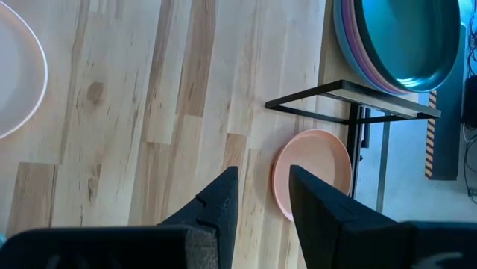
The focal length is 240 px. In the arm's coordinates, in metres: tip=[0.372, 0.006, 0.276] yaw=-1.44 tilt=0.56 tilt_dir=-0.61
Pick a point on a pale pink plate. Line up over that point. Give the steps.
Pale pink plate: pixel (315, 152)
Where the gripper would land: (176, 154)
Gap right in the image ~ 0.273 m
Gap up in the image ~ 0.002 m
Image right, in the arm's axes = (cos(yaw), sin(yaw)) = (cos(-1.44), sin(-1.44)) = (0.130, -0.991)
Image up, in the arm's axes = (-sin(yaw), cos(yaw)) = (0.991, 0.130)
Move = gap right * image right + gap up * image up = 0.273 * (0.130, -0.991) + 0.002 * (0.991, 0.130) = (0.037, -0.270) m
Goal = tip + move = (0.372, 0.006) + (0.037, -0.270) = (0.409, -0.264) m
Distance to move = sqrt(0.037**2 + (-0.270)**2) = 0.273 m
Lined up to begin with (within 0.02 m)? 0.273 >= 0.02, so no
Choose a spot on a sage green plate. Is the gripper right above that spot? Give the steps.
Sage green plate: pixel (408, 28)
Where the gripper would land: (176, 154)
Gap right in the image ~ 0.277 m
Gap up in the image ~ 0.172 m
Image right, in the arm's axes = (cos(yaw), sin(yaw)) = (cos(-1.44), sin(-1.44)) = (0.130, -0.991)
Image up, in the arm's axes = (-sin(yaw), cos(yaw)) = (0.991, 0.130)
Move = gap right * image right + gap up * image up = 0.277 * (0.130, -0.991) + 0.172 * (0.991, 0.130) = (0.206, -0.252) m
Goal = tip + move = (0.372, 0.006) + (0.206, -0.252) = (0.578, -0.246) m
Distance to move = sqrt(0.206**2 + (-0.252)**2) = 0.325 m
Lined up (within 0.02 m)? 0.325 >= 0.02, so no
